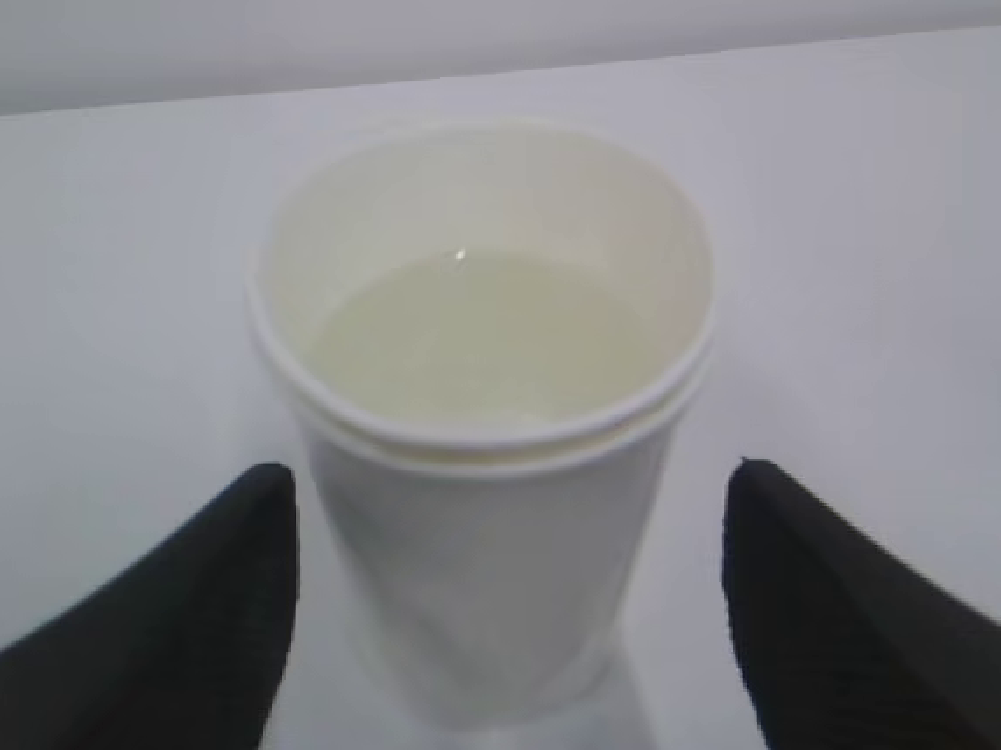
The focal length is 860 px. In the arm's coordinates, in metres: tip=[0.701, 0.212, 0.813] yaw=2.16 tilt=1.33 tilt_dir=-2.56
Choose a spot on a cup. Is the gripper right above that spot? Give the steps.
Cup: pixel (486, 594)
Going straight down, the gripper lands at: (498, 720)
Gap right in the image ≈ -0.003 m
Gap up in the image ≈ 0.025 m
Image right, in the arm's axes = (cos(yaw), sin(yaw)) = (cos(2.16), sin(2.16)) = (-0.556, 0.831)
Image up, in the arm's axes = (-sin(yaw), cos(yaw)) = (-0.831, -0.556)
Move = gap right × image right + gap up × image up = -0.003 × (-0.556, 0.831) + 0.025 × (-0.831, -0.556) = (-0.019, -0.016) m
Goal = tip + move = (0.701, 0.212) + (-0.019, -0.016) = (0.682, 0.196) m
Length of the move = √((-0.019)² + (-0.016)²) = 0.025 m
Lined up (within 0.02 m)? 0.025 ≥ 0.02, so no
